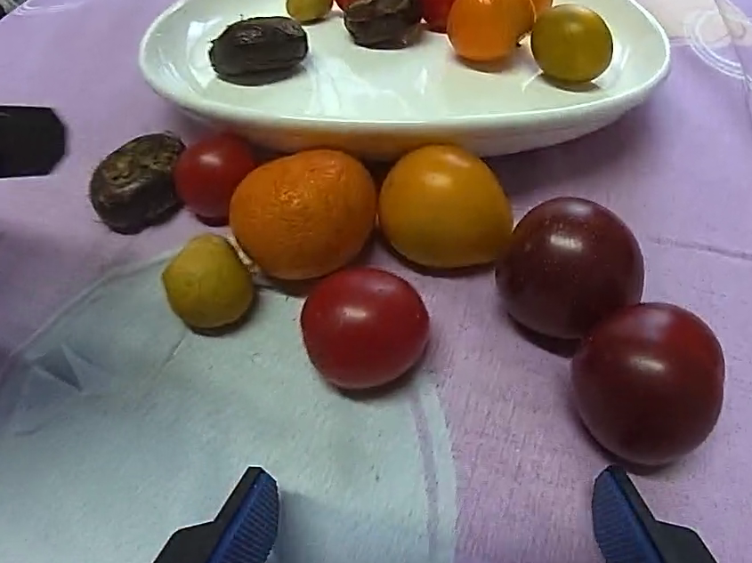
### Which direction would be a mistaken instruction for sliding from the red tomato @ <362, 324> over to the orange tomato @ <490, 14> in this image, left or right?
Left

### Would a gripper nudging the orange tomato @ <490, 14> straight to the image's vertical midline push it left or right?
Left

